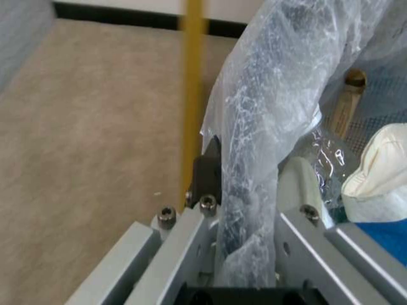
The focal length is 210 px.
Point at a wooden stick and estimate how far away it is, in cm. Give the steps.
Position in the image: (346, 101)
Edge pixels: (337, 99), (356, 106)
Size in the image = √((356 - 337)² + (106 - 99)²) = 20 px
Actual size ≈ 1.7 cm
Depth = focal length × actual size / size in the image = 210 × 1.7 / 20 = 17.9 cm
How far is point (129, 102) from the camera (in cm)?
61.1
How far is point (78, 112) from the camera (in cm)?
57.5
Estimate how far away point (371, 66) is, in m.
0.169
